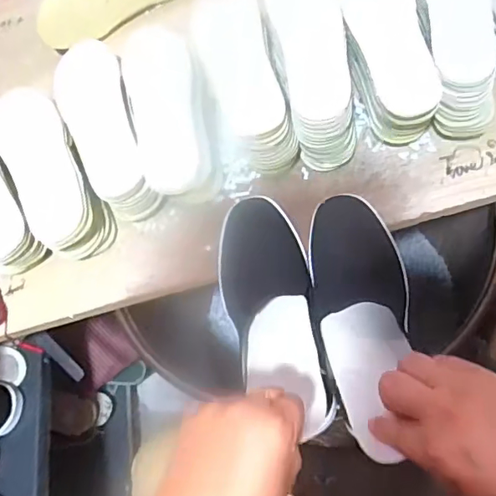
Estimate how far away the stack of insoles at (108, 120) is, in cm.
65.3
